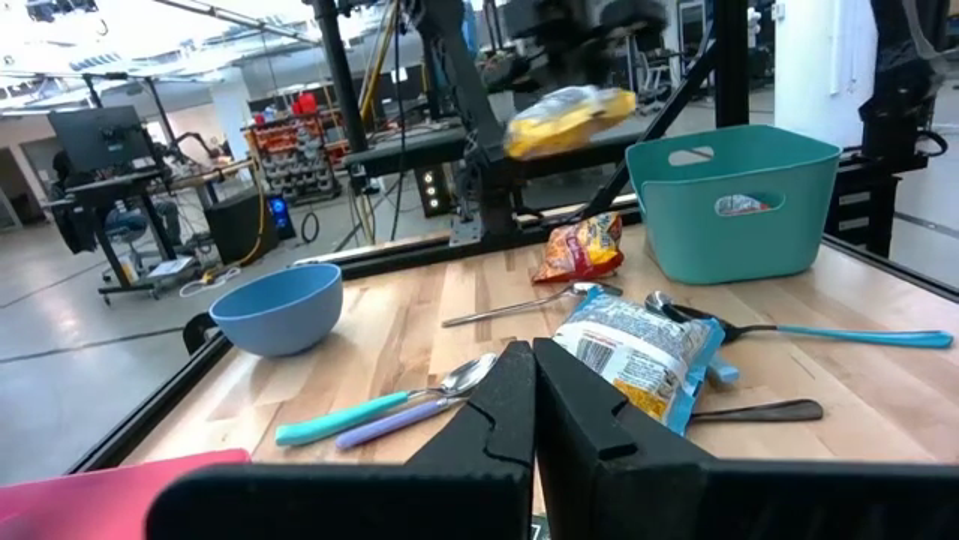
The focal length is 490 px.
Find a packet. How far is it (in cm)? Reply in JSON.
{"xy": [648, 353], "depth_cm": 32.5}
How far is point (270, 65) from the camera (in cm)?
446.7
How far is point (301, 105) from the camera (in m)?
4.50
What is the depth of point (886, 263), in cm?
48.3
